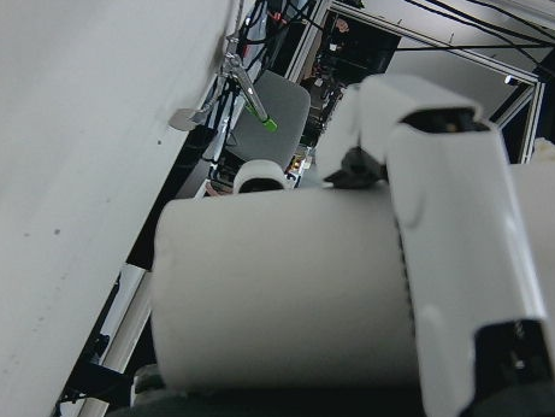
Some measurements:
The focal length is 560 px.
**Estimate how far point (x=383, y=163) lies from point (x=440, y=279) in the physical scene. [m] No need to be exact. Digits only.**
0.02

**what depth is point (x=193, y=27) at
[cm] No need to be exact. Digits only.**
45

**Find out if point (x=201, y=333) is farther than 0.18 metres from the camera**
no

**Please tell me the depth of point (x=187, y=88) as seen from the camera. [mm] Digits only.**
501

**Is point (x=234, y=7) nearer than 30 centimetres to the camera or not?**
no

